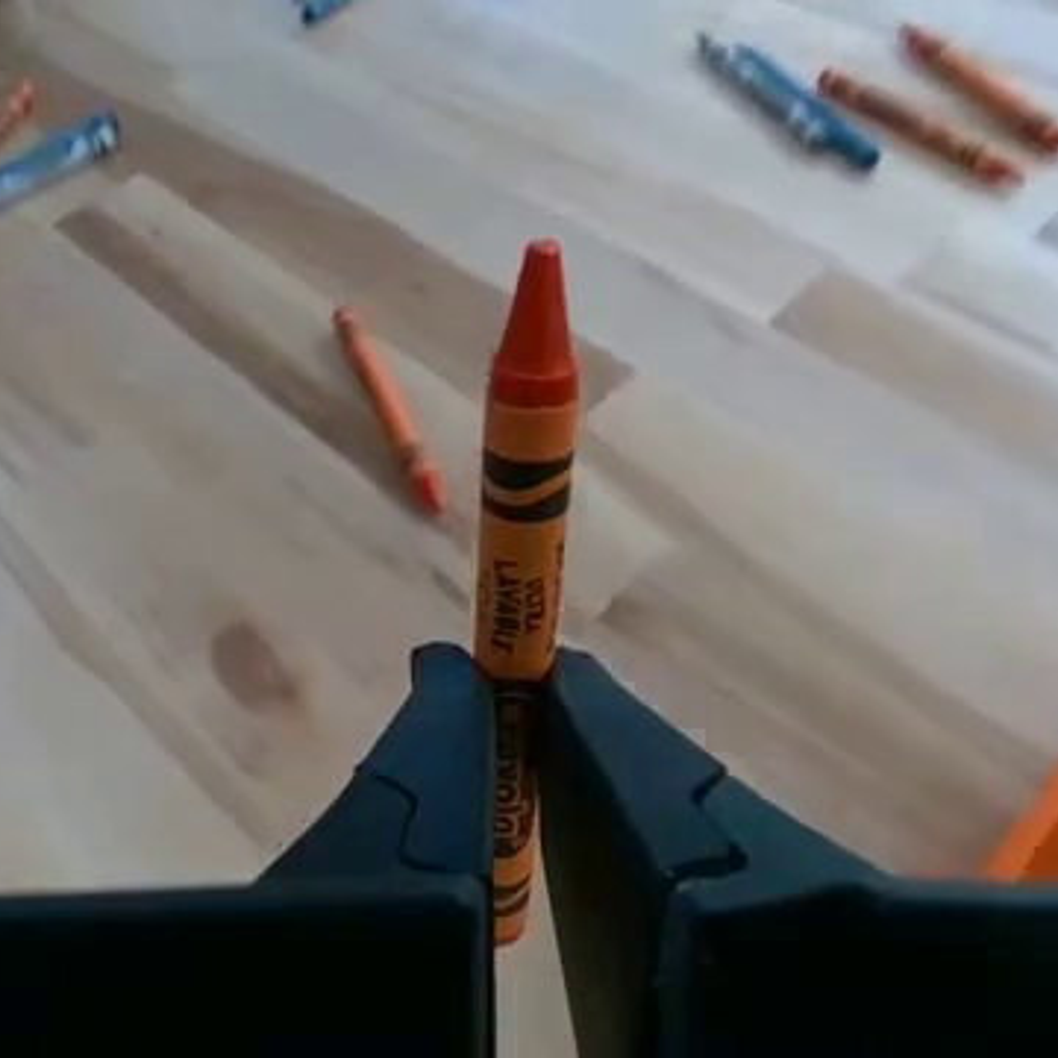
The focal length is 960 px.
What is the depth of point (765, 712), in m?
0.24
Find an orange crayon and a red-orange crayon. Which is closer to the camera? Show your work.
Orange crayon: at (386, 398), depth ≈ 30.4 cm
Red-orange crayon: at (839, 86), depth ≈ 38.0 cm
Compare the depths: 30.4 < 38.0
Closer: orange crayon
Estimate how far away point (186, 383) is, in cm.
32.6
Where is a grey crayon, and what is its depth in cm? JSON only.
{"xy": [86, 142], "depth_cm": 40.7}
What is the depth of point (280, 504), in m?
0.29
